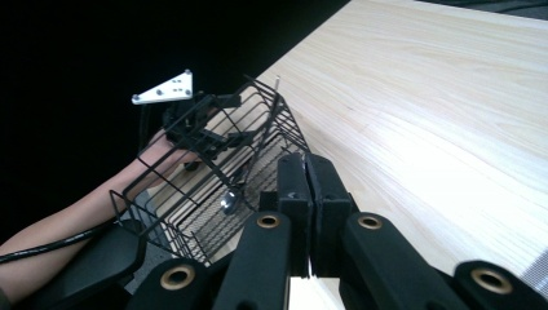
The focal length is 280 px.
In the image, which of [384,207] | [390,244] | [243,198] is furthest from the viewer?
[243,198]

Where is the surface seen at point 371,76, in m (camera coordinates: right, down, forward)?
(0.159, -0.126, 0.454)

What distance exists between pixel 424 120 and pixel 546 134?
0.118 meters

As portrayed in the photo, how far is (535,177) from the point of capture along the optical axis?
0.921ft

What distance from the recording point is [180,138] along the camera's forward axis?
0.401 metres

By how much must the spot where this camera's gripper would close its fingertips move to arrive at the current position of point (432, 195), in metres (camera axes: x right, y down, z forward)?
(0.168, 0.039, 0.198)

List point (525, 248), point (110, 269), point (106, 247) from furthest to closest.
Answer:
point (106, 247)
point (110, 269)
point (525, 248)

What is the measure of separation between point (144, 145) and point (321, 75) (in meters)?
0.322

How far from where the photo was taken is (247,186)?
425mm

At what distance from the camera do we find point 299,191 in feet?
0.266

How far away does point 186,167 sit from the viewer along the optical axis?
1.567 ft

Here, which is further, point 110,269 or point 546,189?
point 110,269

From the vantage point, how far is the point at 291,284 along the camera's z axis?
31.6 cm

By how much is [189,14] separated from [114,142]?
0.605 meters

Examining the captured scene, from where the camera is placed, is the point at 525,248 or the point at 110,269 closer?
the point at 525,248

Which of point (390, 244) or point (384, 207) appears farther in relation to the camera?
point (384, 207)

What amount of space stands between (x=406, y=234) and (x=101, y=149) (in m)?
1.210

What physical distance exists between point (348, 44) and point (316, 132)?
0.210 m

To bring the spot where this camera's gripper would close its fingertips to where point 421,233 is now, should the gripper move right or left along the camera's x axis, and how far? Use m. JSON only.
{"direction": "right", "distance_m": 0.147}

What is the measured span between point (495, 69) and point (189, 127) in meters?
0.425

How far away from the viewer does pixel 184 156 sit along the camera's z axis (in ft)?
1.374

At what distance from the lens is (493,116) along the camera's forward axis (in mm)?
334

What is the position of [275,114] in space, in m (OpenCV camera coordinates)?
(0.002, -0.043, 0.296)

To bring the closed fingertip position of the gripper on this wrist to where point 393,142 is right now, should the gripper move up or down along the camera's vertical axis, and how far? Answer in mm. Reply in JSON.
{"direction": "up", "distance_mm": 22}

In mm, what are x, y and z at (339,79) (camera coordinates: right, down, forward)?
(112, -129, 481)

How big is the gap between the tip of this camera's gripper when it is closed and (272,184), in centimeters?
29.8

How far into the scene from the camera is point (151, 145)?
38.7 centimetres
